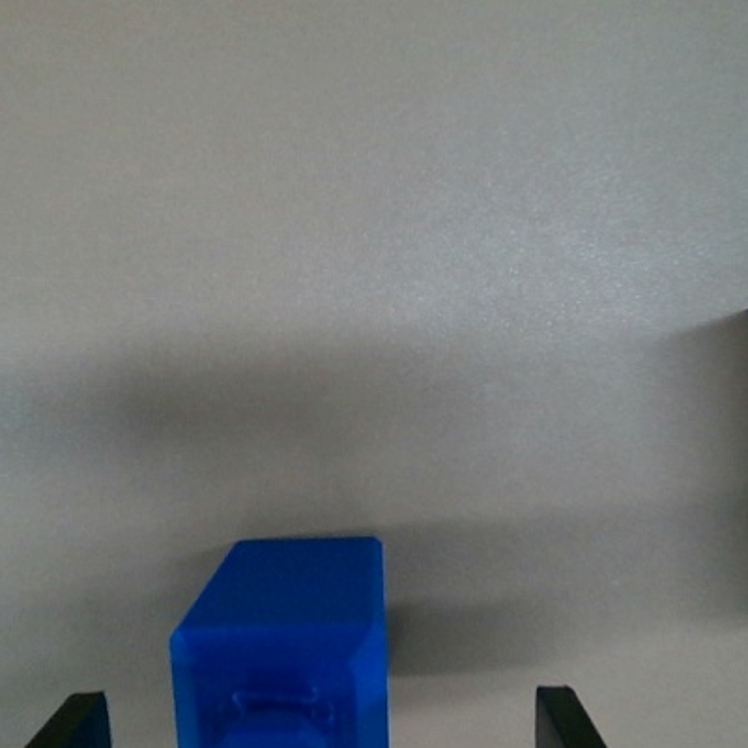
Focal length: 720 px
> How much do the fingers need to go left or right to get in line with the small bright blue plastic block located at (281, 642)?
Estimate: 1.0 centimetres left.
